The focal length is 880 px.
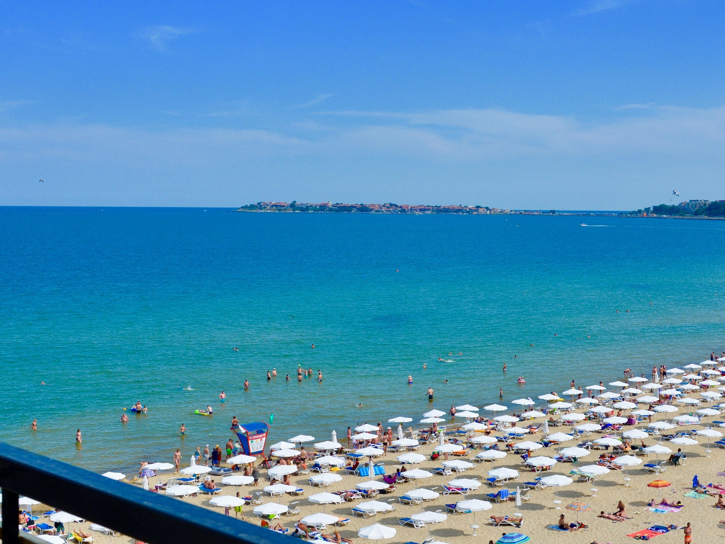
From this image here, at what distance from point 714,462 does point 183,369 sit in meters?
33.9

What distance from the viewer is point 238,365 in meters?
58.4

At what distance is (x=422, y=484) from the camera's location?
32.6 meters

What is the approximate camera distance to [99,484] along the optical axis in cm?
189

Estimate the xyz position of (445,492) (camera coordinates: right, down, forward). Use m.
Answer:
(2.96, 7.81, 31.43)

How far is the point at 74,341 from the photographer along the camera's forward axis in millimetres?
68182

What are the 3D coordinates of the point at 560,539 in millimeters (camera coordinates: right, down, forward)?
(6153, 8259, 27364)

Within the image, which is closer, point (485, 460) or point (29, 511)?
point (29, 511)

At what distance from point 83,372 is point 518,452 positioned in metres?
31.3

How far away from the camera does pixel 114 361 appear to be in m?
60.0

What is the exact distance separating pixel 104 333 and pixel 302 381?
25.3m

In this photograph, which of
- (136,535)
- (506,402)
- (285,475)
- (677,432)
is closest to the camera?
(136,535)

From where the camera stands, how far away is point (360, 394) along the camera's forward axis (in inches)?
1980

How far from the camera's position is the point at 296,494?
103 ft

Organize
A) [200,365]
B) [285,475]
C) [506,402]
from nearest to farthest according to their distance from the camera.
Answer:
[285,475]
[506,402]
[200,365]

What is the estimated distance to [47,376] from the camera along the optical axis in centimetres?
5530

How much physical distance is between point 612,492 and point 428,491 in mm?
6755

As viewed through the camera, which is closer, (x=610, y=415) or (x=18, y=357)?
(x=610, y=415)

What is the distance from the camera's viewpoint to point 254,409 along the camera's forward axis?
152 ft

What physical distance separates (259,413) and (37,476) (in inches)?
1738

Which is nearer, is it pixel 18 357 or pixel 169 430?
pixel 169 430

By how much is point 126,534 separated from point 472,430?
128 ft

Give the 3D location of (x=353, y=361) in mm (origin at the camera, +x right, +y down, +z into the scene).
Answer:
(-543, 6098, 60208)
